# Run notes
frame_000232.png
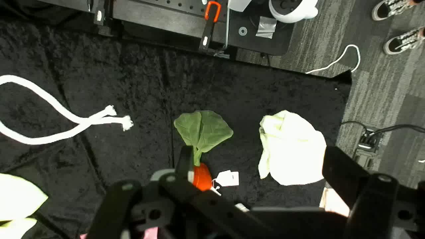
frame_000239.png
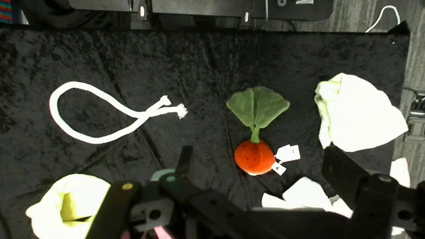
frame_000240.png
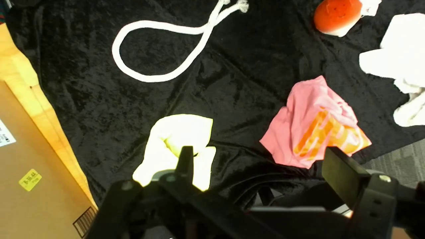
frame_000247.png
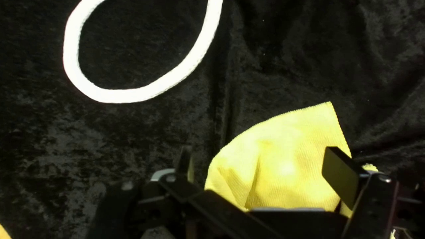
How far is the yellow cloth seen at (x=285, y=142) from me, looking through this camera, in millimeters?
roughly 211 millimetres
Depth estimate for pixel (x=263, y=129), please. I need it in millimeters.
roughly 219 millimetres
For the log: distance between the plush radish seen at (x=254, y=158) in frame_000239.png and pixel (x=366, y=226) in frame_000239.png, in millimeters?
roughly 419 millimetres
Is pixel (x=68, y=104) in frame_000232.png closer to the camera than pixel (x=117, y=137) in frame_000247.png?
no
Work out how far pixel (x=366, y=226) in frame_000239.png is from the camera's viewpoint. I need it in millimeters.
roughly 76 millimetres
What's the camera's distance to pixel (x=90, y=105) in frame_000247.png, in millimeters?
roughly 261 millimetres
